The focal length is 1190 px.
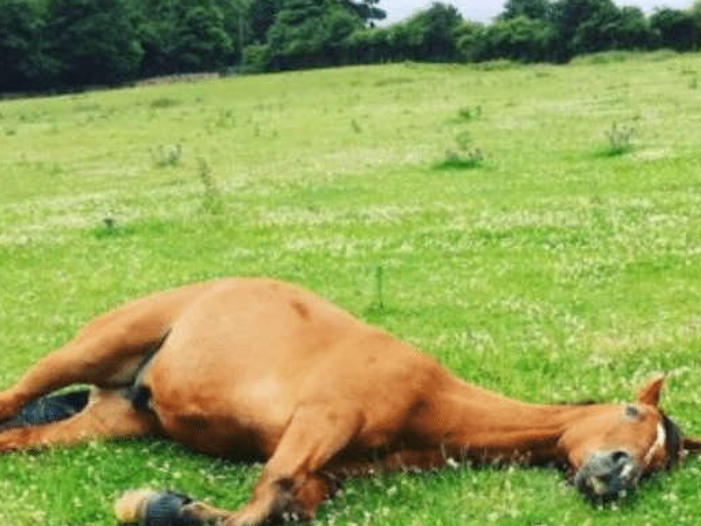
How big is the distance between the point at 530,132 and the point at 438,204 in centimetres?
1284

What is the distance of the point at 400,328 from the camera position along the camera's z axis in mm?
11265

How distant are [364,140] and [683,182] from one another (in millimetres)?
14287

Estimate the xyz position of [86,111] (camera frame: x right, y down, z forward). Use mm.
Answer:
(-12638, -7284, 58591)

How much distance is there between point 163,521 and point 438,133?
2761cm

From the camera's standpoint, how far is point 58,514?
6.65m

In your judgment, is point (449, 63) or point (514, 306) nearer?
point (514, 306)

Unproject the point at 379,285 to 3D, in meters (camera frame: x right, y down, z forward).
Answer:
(0.31, 0.23, 12.22)

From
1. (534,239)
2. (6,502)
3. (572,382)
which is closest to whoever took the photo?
(6,502)

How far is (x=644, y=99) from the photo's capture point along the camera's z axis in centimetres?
3984

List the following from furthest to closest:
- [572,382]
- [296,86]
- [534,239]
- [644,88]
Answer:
1. [296,86]
2. [644,88]
3. [534,239]
4. [572,382]

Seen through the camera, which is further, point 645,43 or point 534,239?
point 645,43

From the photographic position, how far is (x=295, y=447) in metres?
6.02

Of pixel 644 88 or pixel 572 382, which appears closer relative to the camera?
pixel 572 382

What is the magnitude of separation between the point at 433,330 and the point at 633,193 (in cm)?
916

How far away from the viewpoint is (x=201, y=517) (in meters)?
6.09

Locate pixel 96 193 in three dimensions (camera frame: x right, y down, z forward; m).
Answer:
(-5.06, -1.38, 24.31)

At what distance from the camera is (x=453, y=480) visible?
660 centimetres

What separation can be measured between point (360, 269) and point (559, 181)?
7971 millimetres

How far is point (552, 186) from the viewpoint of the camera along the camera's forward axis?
20.6 meters

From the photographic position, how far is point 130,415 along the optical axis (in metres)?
7.88

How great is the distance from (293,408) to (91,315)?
6777 mm

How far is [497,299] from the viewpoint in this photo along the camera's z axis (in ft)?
40.0
